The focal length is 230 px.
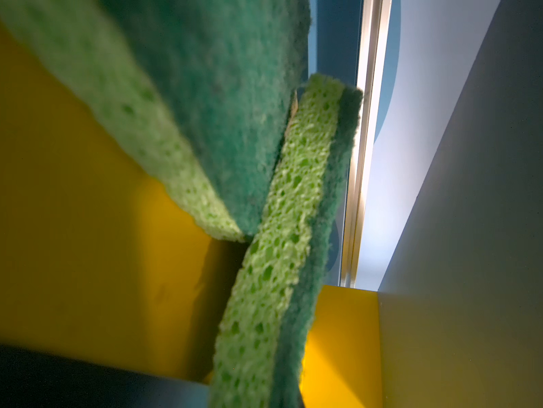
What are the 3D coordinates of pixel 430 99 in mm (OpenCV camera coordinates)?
(224, -136, 349)

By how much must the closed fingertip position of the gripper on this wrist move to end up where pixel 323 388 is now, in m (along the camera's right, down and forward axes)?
(0.088, 0.217, 0.257)

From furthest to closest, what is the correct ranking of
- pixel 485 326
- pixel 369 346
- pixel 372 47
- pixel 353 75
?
pixel 369 346 → pixel 353 75 → pixel 372 47 → pixel 485 326

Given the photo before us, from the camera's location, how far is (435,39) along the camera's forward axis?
0.32m

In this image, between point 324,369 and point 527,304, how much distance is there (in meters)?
0.34

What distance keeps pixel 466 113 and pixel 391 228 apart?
31.3 cm

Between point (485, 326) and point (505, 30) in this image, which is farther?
point (505, 30)

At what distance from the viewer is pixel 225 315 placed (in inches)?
2.49

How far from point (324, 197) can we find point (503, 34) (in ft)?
0.55

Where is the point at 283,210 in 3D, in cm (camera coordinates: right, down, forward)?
(0.4, 0.3, 7.3)

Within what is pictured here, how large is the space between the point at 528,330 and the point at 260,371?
0.12 meters

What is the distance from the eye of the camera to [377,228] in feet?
1.52

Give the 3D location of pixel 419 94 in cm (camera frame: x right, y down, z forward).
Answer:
(21.0, -14.3, 35.0)

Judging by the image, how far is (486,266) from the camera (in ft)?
0.44

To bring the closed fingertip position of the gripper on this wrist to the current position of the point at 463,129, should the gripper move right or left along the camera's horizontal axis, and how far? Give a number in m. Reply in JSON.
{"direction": "right", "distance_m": 0.146}

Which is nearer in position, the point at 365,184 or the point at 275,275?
the point at 275,275

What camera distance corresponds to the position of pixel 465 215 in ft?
0.53

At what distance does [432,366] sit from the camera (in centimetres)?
18.1

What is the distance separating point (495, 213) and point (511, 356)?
67mm

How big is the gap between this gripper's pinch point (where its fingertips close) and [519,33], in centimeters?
20.1

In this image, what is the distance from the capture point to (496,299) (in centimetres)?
12.1

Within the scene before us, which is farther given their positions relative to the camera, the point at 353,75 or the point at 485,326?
the point at 353,75

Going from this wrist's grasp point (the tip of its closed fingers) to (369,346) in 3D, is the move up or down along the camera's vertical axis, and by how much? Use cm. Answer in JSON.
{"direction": "down", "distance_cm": 16.4}

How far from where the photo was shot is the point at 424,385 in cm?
19.0

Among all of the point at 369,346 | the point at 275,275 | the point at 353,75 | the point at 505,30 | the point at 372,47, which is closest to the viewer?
the point at 275,275

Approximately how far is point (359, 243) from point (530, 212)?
315mm

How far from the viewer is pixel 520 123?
12.3cm
